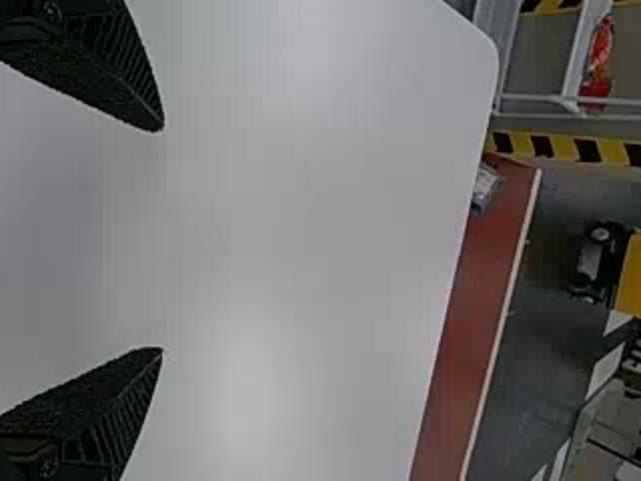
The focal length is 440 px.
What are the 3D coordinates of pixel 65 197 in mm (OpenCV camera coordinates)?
(-135, -23, 234)

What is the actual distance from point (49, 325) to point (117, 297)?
0.122 ft

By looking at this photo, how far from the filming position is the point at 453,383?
8.537ft

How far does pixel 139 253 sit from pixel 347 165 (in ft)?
0.61

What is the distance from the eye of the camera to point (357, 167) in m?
0.38

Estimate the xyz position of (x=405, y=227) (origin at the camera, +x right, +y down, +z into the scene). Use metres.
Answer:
(0.089, -0.014, 0.450)

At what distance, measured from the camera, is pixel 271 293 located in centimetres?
34.7

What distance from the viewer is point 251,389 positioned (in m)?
0.36

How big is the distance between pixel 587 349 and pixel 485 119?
5.60 meters

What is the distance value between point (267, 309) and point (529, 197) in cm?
278.2

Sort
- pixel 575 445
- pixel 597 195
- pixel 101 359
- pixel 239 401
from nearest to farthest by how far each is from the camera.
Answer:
pixel 101 359 < pixel 239 401 < pixel 597 195 < pixel 575 445

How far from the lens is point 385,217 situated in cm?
42.4

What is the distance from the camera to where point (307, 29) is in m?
0.31

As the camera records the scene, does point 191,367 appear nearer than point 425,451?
Yes

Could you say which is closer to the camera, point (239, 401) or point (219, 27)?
point (219, 27)

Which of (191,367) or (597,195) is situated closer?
(191,367)

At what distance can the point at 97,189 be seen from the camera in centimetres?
24.3

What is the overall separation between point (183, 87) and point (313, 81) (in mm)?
105

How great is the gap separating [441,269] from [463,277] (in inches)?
77.22

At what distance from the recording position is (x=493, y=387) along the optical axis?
10.104 feet

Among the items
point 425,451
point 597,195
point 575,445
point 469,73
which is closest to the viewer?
point 469,73

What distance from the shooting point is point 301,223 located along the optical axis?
352 millimetres

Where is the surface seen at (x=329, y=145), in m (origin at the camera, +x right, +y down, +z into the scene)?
(0.008, -0.077, 0.353)
